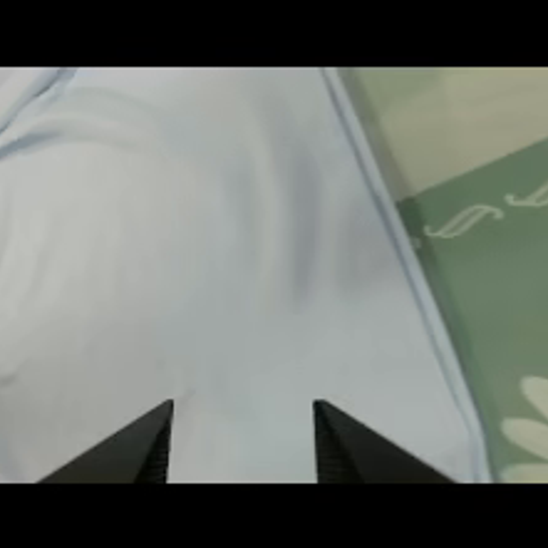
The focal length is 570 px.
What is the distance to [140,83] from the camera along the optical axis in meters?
0.37

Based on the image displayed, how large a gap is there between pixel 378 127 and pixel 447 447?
0.483 feet

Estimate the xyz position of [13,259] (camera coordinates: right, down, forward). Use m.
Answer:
(-0.221, -0.013, 0.472)

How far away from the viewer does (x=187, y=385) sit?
36.8cm

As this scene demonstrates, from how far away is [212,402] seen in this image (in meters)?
0.35

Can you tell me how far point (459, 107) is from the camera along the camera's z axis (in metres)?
0.24

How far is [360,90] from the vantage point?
27.0 cm

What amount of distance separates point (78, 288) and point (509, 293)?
0.32m

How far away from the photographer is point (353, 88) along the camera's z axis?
27.3cm

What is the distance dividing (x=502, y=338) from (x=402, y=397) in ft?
0.18

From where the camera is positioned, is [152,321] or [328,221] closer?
[328,221]

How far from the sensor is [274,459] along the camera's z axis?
32.5cm

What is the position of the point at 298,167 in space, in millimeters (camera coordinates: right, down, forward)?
(13, -55, 297)

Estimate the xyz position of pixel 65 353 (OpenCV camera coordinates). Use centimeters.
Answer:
(-16.9, 6.4, 45.0)

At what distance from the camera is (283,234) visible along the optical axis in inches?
12.06

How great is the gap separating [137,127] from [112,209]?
0.202 feet

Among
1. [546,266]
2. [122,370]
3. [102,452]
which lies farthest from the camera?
[122,370]

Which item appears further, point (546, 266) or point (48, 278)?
point (48, 278)

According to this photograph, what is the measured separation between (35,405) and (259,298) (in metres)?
0.27

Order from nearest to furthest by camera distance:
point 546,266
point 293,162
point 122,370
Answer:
1. point 546,266
2. point 293,162
3. point 122,370

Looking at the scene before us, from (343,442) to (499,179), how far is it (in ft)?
0.43

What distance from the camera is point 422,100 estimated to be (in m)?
0.25
